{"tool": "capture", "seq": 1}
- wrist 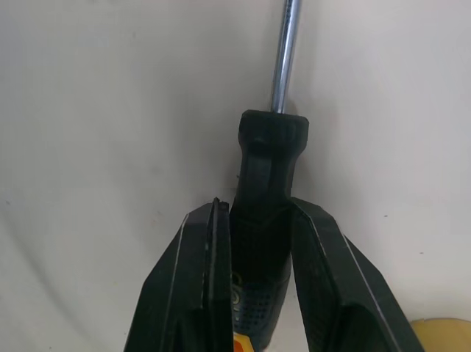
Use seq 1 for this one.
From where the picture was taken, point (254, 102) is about 8.7 cm away.
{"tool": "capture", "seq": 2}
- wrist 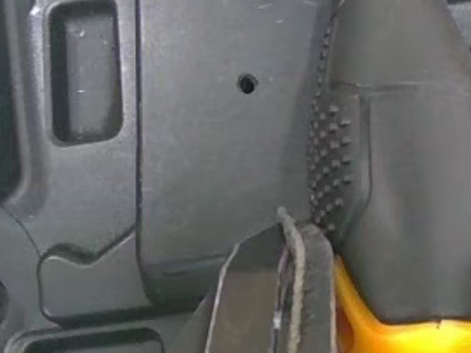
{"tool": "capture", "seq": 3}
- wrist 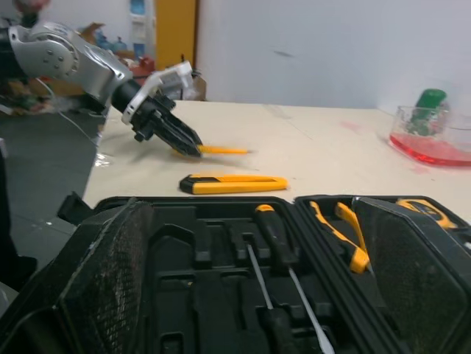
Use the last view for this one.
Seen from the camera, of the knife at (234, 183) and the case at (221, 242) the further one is the knife.
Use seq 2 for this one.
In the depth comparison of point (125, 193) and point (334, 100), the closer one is point (334, 100).
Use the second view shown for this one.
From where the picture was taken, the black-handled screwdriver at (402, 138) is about 8.5 cm away.
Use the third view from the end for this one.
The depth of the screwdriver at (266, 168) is 8.2 cm.
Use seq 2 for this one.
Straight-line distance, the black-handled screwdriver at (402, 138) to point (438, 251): 1.5 cm.
